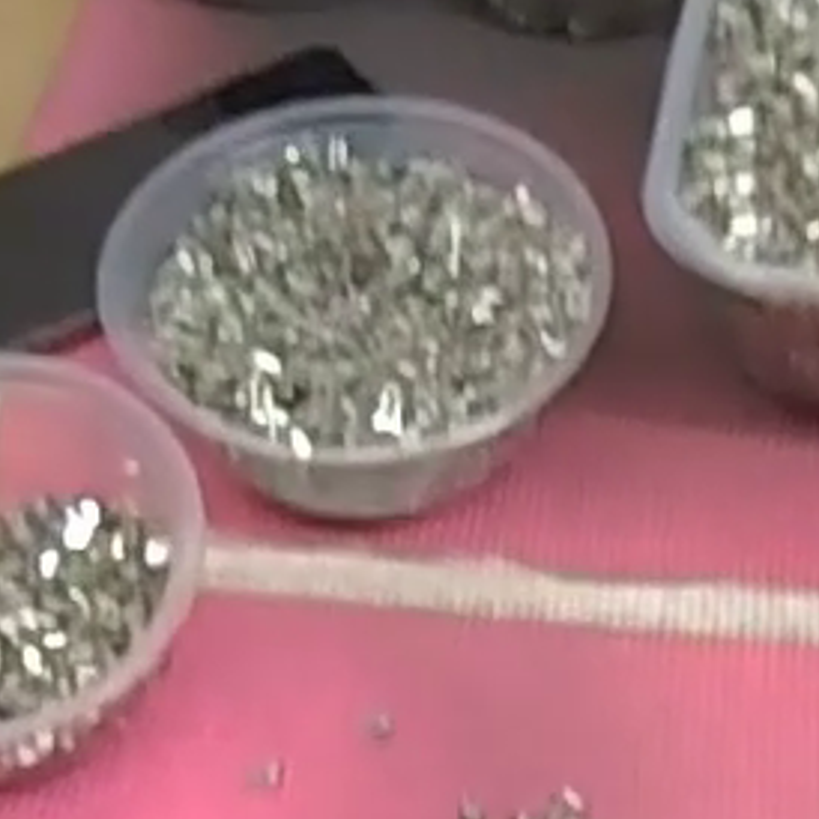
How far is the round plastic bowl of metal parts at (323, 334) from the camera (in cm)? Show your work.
Edge pixels: (97, 309), (610, 309)
Real size ≈ 14.7 cm
Size in the image = 610 - 97 = 513 px
Focal length ≈ 1890 px
Distance from the camera = focal length * real size / size in the image = 1890 * 14.7 / 513 = 54.2 cm
